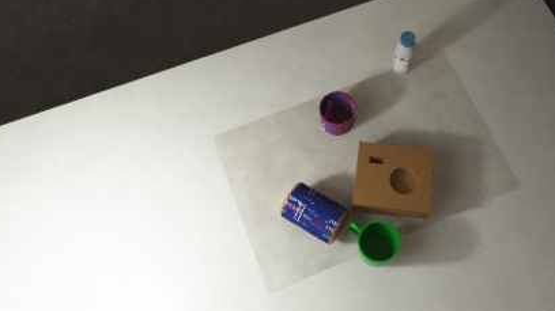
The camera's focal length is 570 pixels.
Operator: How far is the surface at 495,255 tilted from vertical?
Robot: 90°
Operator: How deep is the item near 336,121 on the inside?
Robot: 0.057 m
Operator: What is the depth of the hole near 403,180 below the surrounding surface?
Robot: 0.017 m
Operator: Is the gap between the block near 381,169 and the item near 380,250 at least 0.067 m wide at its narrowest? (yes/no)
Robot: no
